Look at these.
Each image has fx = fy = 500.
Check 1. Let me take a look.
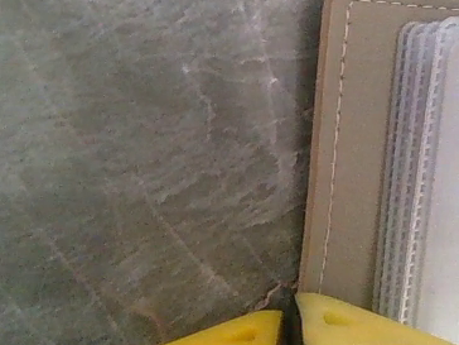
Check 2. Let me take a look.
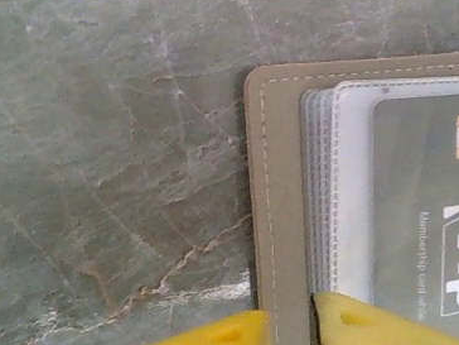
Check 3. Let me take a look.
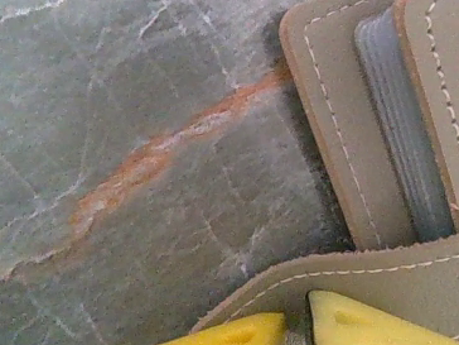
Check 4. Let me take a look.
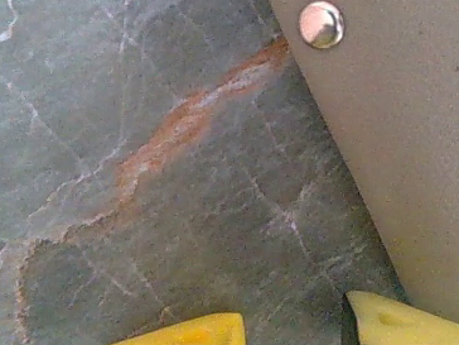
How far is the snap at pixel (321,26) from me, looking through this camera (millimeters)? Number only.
65
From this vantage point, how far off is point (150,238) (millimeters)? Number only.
90
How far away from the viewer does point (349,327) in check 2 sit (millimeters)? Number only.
77
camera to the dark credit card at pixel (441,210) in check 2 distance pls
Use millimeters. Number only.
120
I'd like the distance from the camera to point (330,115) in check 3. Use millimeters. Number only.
84
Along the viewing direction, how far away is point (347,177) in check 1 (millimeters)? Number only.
88
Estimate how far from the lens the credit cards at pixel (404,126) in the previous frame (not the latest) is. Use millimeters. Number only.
79
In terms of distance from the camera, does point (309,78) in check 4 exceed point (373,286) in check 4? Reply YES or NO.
NO
